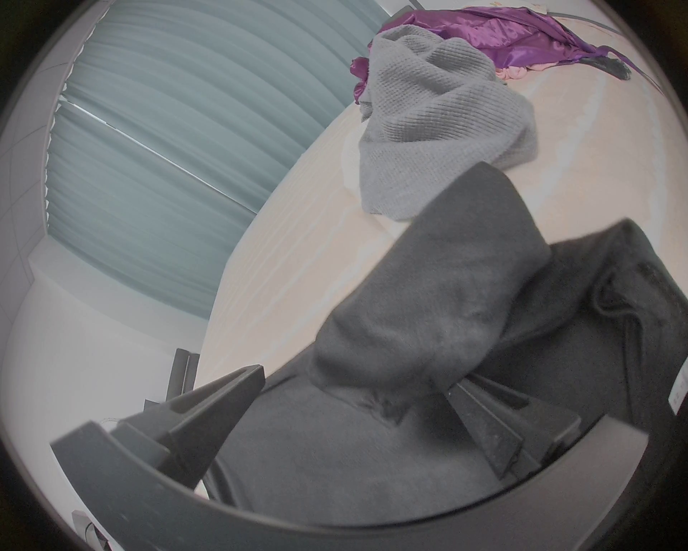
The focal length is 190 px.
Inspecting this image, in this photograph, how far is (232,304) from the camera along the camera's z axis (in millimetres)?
488

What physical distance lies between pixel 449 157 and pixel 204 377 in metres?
0.754

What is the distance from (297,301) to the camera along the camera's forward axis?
0.221 m

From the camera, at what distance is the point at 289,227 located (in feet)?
1.228

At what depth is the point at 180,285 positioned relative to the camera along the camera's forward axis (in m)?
1.571

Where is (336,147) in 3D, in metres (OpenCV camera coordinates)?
(-0.018, -0.328, 0.420)

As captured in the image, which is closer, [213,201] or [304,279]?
[304,279]

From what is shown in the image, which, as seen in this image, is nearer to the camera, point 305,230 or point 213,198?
point 305,230

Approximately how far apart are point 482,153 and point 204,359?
886 millimetres

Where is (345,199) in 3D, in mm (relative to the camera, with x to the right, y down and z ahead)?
(3, -104, 243)

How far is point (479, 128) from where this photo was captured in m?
0.079

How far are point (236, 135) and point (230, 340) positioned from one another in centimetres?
125.9

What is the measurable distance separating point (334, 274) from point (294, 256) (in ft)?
0.402

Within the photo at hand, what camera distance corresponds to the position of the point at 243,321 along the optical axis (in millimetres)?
348

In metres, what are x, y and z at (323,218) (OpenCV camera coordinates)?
(-0.029, -0.085, 0.267)

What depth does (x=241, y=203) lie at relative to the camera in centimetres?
124.5

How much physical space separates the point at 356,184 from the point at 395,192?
8.3 centimetres

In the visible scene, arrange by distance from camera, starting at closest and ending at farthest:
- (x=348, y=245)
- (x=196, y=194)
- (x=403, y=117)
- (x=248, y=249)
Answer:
(x=403, y=117) < (x=348, y=245) < (x=248, y=249) < (x=196, y=194)

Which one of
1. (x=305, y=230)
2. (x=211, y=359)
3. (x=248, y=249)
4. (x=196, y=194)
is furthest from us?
(x=196, y=194)

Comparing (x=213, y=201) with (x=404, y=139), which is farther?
(x=213, y=201)

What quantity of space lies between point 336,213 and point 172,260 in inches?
77.40

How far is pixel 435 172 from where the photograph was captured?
11.0 centimetres

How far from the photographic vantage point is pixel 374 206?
0.161 metres
